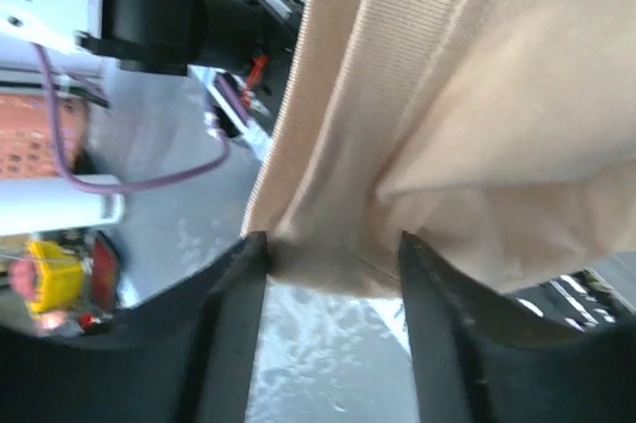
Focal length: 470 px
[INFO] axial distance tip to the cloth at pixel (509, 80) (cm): 2
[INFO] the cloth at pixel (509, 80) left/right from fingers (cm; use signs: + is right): 5
